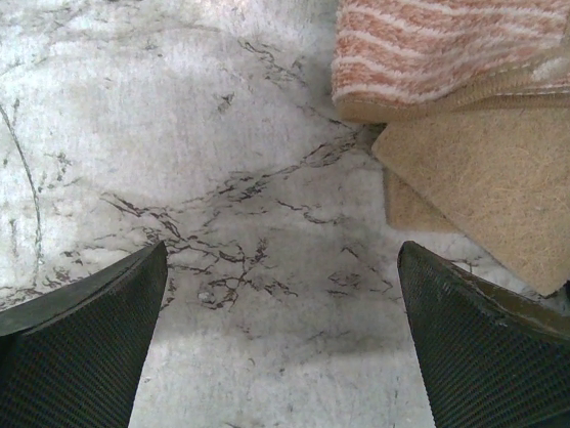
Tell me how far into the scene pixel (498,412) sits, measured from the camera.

about 7.9 centimetres

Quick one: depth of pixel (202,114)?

about 19.7 centimetres

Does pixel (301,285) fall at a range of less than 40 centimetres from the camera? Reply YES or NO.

YES

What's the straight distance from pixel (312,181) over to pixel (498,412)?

about 12.8 centimetres

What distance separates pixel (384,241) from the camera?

about 18.6 centimetres

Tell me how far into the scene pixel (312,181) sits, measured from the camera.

about 19.1 centimetres

